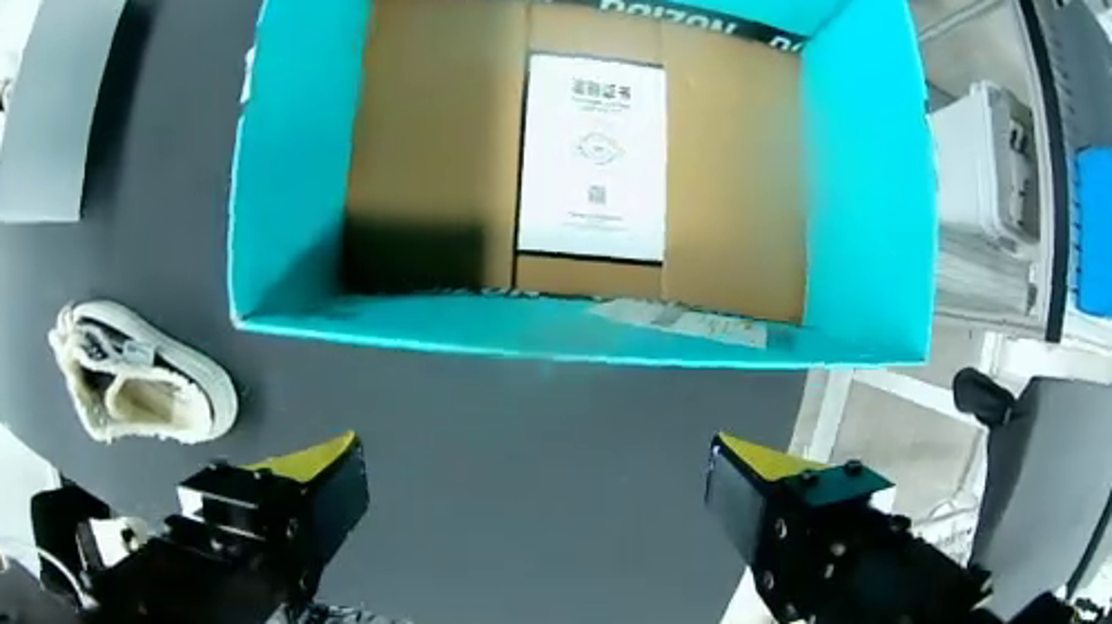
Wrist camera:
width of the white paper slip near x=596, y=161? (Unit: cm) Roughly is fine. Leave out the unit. 11
